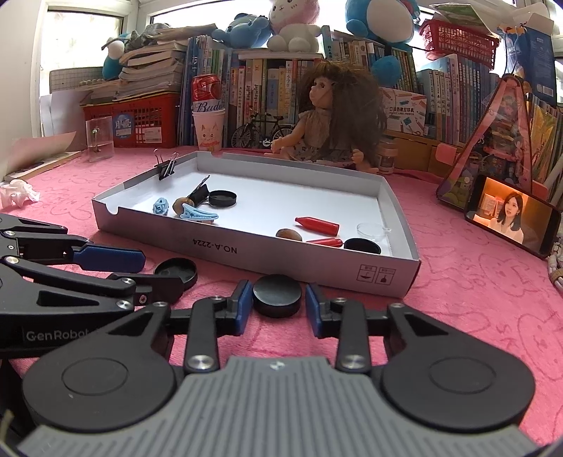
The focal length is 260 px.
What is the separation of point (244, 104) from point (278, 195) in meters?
0.373

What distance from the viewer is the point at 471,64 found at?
41.2cm

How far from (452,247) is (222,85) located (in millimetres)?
596

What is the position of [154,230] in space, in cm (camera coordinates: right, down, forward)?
(-10.4, 0.5, 20.4)

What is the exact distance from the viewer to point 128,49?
0.593 metres

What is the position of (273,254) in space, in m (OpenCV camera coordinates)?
(-0.003, 0.021, 0.185)

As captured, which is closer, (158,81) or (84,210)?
(84,210)

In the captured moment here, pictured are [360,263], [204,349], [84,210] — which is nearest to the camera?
[204,349]

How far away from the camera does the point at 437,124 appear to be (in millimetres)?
487

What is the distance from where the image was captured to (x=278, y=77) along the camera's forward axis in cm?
56.4

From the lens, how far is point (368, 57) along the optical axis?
51.0 cm

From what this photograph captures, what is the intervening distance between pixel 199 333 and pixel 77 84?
932mm

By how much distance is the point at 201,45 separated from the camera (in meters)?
0.517

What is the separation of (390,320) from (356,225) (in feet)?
0.673

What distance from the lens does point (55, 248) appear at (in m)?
0.121

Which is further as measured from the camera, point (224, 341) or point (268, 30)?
point (268, 30)

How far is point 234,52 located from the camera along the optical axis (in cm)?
54.3

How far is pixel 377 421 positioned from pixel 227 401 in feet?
0.098

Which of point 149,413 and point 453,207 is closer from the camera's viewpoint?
point 149,413

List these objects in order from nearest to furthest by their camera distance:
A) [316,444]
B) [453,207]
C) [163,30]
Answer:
1. [316,444]
2. [453,207]
3. [163,30]

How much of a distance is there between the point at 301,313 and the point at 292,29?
0.671 m

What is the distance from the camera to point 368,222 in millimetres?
288

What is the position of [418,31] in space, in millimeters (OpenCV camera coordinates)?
(388, -533, 500)
